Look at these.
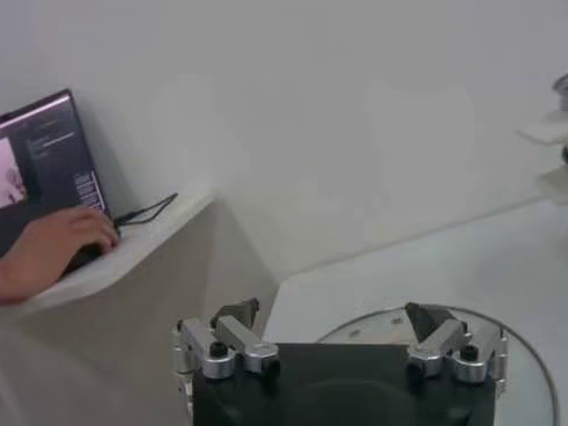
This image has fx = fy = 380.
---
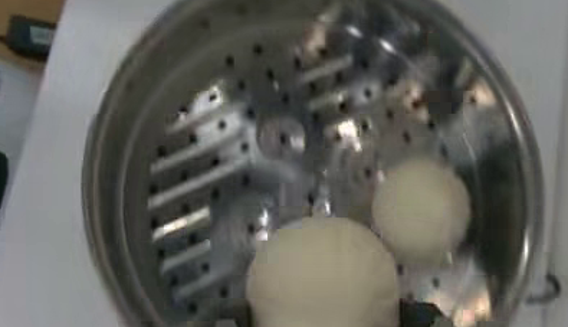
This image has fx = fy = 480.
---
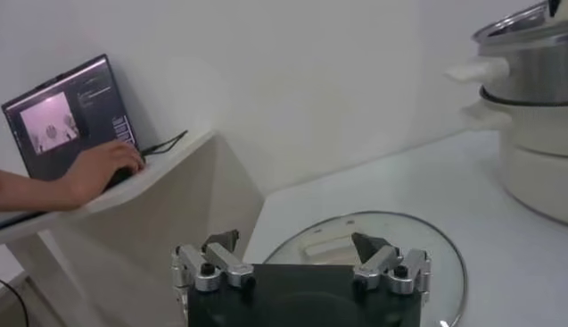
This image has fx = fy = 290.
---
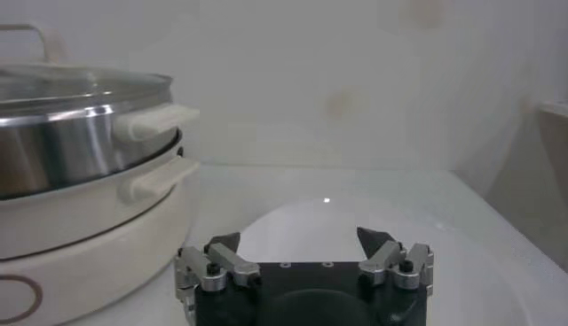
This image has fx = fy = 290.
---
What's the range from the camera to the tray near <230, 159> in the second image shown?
The tray near <230, 159> in the second image shown has a depth from the camera of 0.365 metres.

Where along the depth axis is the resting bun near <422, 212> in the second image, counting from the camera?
Measured from the camera, the resting bun near <422, 212> in the second image is 0.323 metres away.

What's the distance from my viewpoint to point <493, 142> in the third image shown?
Along the camera's viewing axis, point <493, 142> in the third image shown is 0.531 metres out.

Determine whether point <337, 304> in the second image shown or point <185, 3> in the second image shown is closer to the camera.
Of point <185, 3> in the second image shown and point <337, 304> in the second image shown, the one nearer the lens is point <337, 304> in the second image shown.

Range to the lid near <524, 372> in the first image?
The depth of the lid near <524, 372> in the first image is 0.318 metres.

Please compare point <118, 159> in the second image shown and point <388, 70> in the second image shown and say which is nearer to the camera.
Between point <118, 159> in the second image shown and point <388, 70> in the second image shown, the one that comes first in depth is point <118, 159> in the second image shown.

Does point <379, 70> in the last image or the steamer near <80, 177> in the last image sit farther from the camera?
Given point <379, 70> in the last image and the steamer near <80, 177> in the last image, the farther one from the lens is point <379, 70> in the last image.

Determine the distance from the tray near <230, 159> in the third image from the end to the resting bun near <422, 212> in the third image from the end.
In the real scene, the tray near <230, 159> in the third image from the end and the resting bun near <422, 212> in the third image from the end are separated by 0.147 metres, point to point.

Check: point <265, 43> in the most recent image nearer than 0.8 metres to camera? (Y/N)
Y

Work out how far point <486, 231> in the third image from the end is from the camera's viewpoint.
The scene depth at point <486, 231> in the third image from the end is 0.344 metres.

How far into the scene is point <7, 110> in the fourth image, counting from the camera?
The distance from the camera to point <7, 110> in the fourth image is 0.213 metres.

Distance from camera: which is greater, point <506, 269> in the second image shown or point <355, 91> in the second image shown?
Between point <355, 91> in the second image shown and point <506, 269> in the second image shown, the one that lies farther from the camera is point <355, 91> in the second image shown.

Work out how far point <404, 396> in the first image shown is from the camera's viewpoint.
The camera sees point <404, 396> in the first image shown at a depth of 0.126 metres.

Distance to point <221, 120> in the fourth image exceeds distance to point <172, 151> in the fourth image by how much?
How much farther point <221, 120> in the fourth image is than point <172, 151> in the fourth image from the camera: 0.286 metres.

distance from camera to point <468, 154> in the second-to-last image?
Point <468, 154> in the second-to-last image lies at roughly 0.531 metres from the camera.

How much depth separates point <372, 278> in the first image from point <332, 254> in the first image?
Relative to point <372, 278> in the first image, point <332, 254> in the first image is further back by 0.112 metres.

